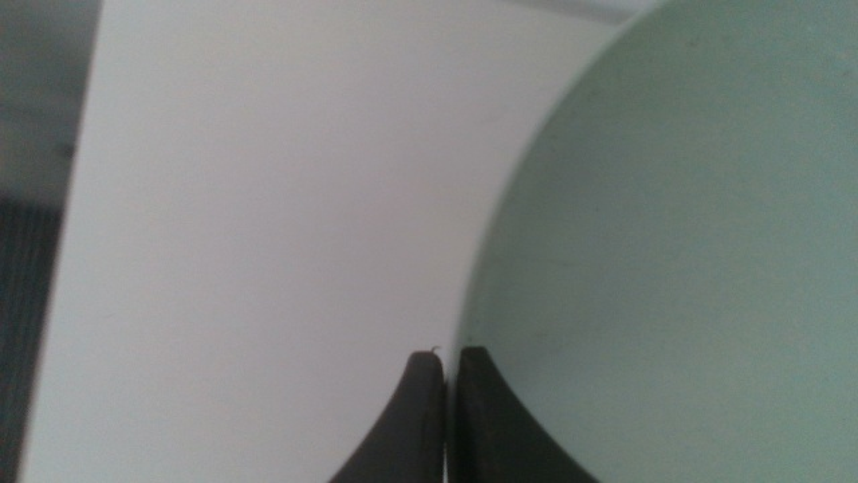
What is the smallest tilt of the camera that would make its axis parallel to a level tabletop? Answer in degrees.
79

